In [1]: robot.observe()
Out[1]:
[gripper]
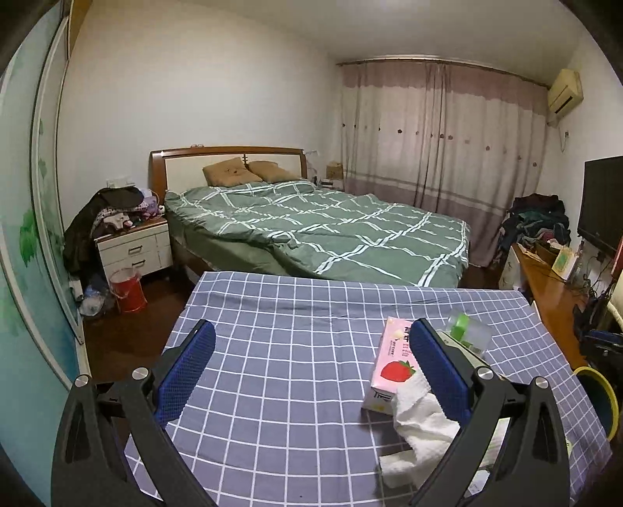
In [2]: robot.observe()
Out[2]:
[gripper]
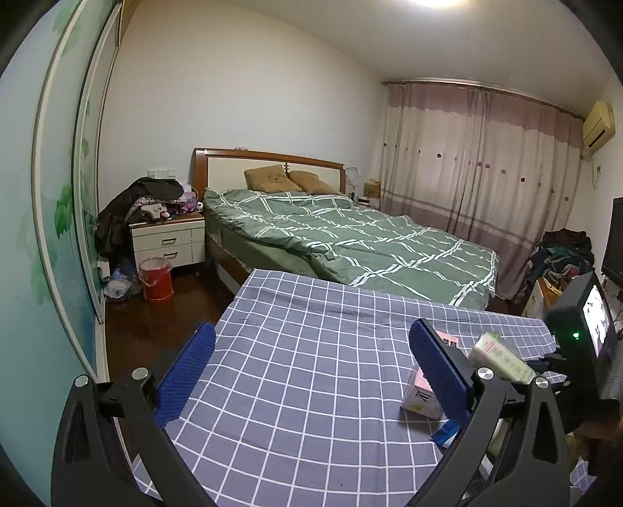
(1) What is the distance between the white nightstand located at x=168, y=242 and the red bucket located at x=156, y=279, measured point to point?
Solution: 31 cm
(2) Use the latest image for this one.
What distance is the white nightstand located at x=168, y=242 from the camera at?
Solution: 154 cm
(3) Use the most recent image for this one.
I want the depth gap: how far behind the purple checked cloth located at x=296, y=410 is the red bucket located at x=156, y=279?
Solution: 115 cm
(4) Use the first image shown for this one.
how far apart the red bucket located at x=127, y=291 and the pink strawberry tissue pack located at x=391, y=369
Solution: 162 cm
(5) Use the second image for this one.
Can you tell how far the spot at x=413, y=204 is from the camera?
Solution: 296 cm
